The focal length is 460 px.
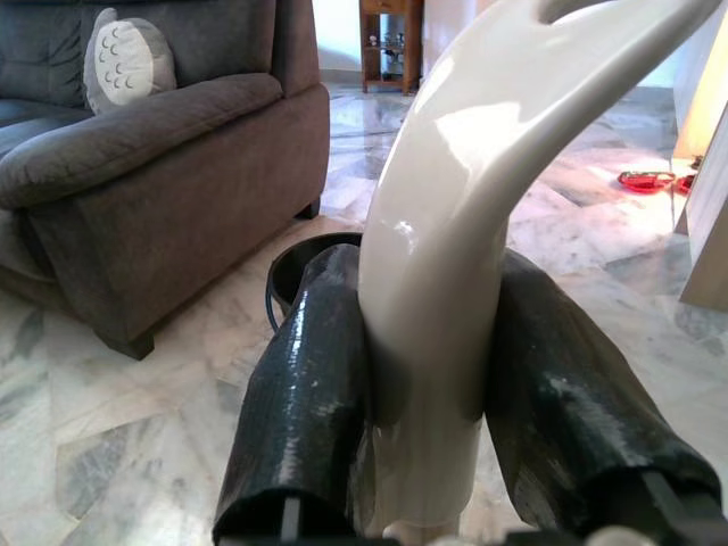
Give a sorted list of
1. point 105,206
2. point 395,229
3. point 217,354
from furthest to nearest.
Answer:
point 217,354 > point 105,206 > point 395,229

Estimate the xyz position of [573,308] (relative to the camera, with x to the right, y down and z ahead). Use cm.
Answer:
(3.2, 0.6, 7.0)

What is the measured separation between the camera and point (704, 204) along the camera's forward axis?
111.1 cm

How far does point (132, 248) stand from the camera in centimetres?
87.9

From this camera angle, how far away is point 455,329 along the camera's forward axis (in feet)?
0.21

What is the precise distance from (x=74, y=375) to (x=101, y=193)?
44.6 cm

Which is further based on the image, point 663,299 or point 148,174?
point 663,299

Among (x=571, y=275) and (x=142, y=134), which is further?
(x=571, y=275)

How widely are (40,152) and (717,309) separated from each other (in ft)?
4.72

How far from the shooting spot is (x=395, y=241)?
0.06 metres

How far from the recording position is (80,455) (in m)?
0.85

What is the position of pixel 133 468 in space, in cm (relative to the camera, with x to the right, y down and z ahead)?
(-42.0, 36.4, 82.9)

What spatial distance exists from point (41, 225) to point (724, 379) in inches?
53.28

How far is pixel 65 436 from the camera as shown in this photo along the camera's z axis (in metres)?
0.89

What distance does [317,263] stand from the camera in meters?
0.09

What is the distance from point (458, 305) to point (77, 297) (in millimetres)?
1071

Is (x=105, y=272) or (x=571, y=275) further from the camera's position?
(x=571, y=275)

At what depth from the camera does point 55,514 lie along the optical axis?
2.544ft

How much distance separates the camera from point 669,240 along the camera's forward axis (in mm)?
1300

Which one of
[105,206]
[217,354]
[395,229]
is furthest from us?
[217,354]

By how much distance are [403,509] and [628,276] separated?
128.0cm

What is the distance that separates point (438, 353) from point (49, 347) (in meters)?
1.28

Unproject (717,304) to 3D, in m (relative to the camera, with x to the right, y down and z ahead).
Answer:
(0.811, 0.083, 1.049)
